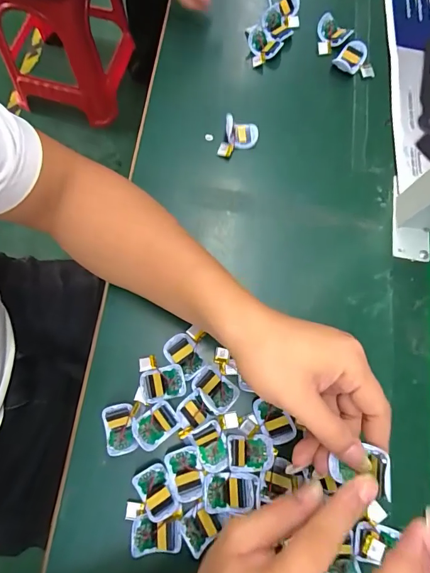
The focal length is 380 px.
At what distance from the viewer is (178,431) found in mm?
366

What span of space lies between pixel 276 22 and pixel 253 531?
21.58 inches

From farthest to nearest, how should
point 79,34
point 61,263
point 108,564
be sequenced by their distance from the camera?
point 79,34, point 61,263, point 108,564

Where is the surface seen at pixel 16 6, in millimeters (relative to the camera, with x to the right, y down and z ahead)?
(-498, -701, 896)

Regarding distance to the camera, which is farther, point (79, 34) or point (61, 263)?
point (79, 34)

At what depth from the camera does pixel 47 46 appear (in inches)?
52.49

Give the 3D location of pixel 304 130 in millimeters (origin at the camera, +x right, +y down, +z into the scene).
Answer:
(123, -218, 532)

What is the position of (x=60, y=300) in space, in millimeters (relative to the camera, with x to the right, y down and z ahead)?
(-213, 18, 515)

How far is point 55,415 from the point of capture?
0.494 m

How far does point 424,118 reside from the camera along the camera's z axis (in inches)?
18.48

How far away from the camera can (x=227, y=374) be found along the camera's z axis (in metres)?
0.382

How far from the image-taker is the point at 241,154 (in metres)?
0.624

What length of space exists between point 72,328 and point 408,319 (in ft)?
1.306

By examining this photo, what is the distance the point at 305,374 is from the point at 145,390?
6.45 inches

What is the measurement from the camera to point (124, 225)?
338 millimetres

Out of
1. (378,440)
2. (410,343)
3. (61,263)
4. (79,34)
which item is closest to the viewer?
(378,440)

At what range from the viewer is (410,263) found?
424 millimetres

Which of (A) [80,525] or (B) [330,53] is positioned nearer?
(A) [80,525]

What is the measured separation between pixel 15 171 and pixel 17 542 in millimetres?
457

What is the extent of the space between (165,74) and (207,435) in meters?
0.509

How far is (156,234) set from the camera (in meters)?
0.333

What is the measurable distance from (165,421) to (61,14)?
0.993 metres

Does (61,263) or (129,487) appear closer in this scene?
(129,487)
